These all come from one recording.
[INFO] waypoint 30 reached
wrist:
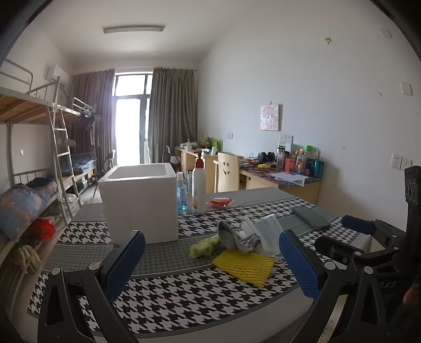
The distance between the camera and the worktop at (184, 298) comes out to 21.5 centimeters.
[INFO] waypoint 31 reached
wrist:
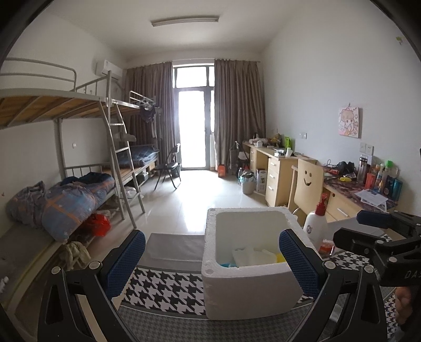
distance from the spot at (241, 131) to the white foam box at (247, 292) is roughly 371.5 centimeters
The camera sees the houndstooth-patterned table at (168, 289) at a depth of 30.0 centimeters.
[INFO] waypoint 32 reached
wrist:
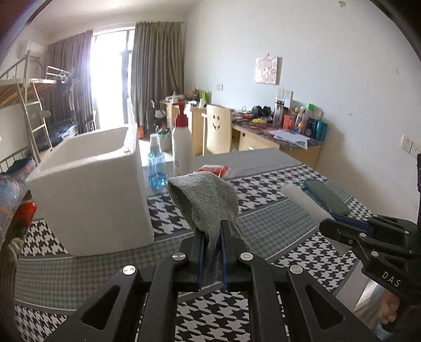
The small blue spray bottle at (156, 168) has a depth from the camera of 36.3 centimeters.
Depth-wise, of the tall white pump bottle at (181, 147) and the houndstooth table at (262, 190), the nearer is the tall white pump bottle.
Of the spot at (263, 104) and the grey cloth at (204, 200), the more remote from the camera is the spot at (263, 104).
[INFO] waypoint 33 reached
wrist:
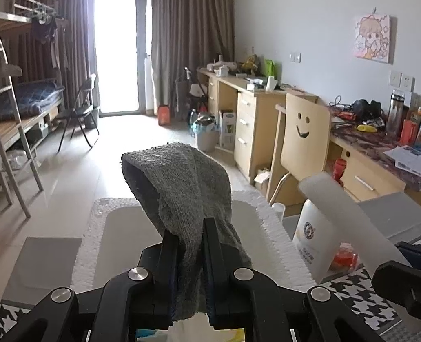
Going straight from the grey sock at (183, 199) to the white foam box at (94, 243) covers 12.3 centimeters.
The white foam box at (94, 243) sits 18.3 centimeters from the camera.
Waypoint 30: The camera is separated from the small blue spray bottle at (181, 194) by 52.8 centimeters.
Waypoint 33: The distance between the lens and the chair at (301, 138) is 118.6 centimeters.
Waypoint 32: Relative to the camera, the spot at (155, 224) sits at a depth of 28.3 centimeters.
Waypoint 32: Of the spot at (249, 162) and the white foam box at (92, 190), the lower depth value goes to the white foam box at (92, 190).
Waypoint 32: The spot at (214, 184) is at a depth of 12.8 centimeters.
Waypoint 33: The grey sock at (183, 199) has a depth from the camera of 10.6 centimeters.
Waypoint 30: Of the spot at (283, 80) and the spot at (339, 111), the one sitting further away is the spot at (283, 80).
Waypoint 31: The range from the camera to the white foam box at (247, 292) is 18.4 centimeters.
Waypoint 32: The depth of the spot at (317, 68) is 81.4 centimeters.
